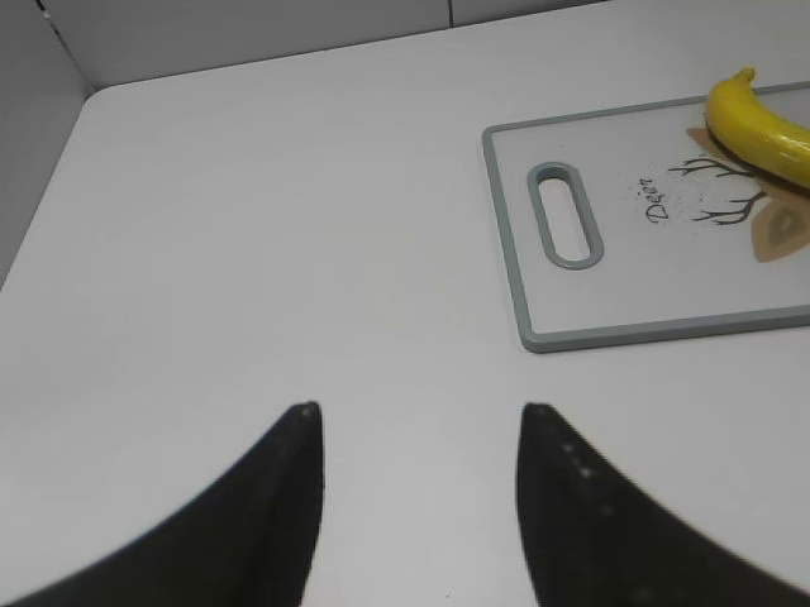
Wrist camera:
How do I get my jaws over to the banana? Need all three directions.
The hand-frame displacement from the fingertips to the banana is 23.9 cm to the right, 1.6 cm up and 33.4 cm forward.
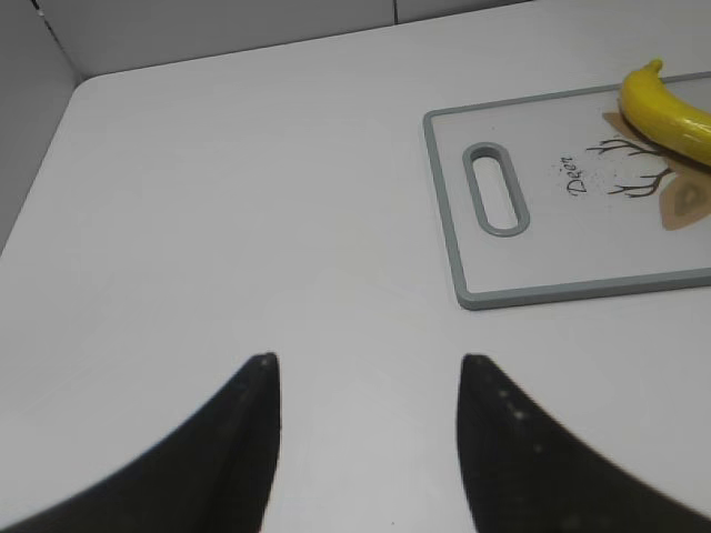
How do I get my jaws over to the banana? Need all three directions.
The hand-frame displacement from the fingertips to the banana is 23.8 cm to the right, 1.6 cm up and 33.6 cm forward.
